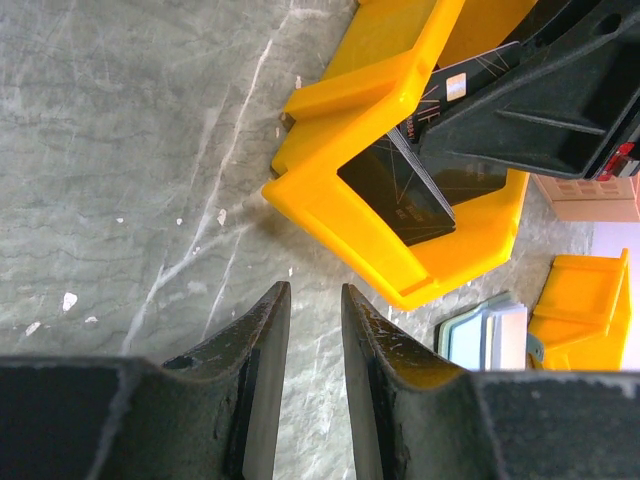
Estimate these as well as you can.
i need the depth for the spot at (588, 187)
44.0 cm
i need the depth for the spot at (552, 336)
43.4 cm
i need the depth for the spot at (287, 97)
19.8 cm
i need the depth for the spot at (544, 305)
47.8 cm
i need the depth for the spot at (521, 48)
16.8 cm
